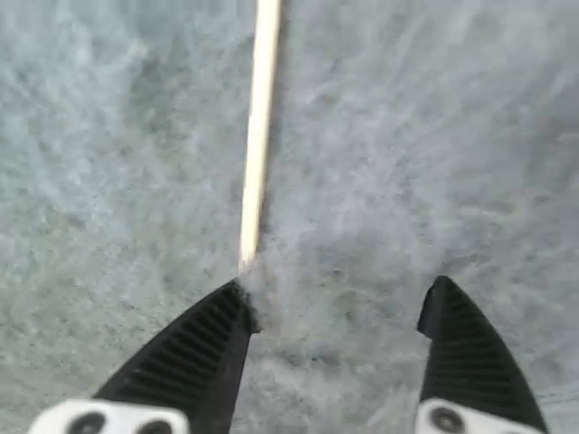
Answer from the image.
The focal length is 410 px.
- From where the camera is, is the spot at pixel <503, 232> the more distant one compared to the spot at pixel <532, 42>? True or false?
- True.
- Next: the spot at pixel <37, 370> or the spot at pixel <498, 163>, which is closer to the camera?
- The spot at pixel <498, 163>.
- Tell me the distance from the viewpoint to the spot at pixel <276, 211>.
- 14.3 cm.
